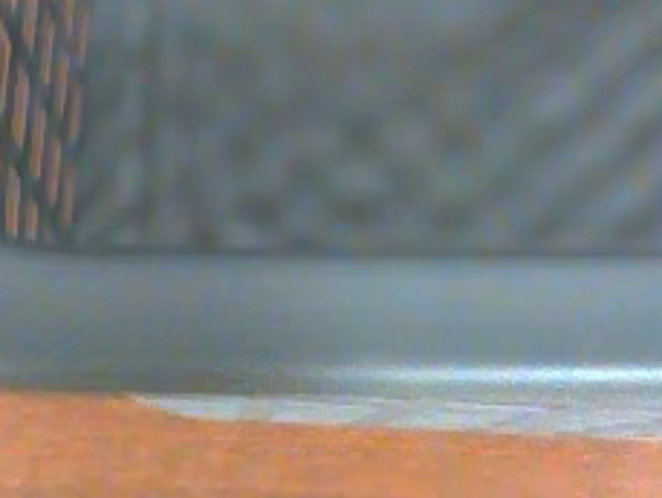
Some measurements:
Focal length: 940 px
| camera range to the point at column 417, row 351 | 11 cm |
| depth to the point at column 475, row 221 | 39 cm |
| the point at column 53, row 296 camera distance | 10 cm |
| the point at column 570, row 238 z-depth | 39 cm |
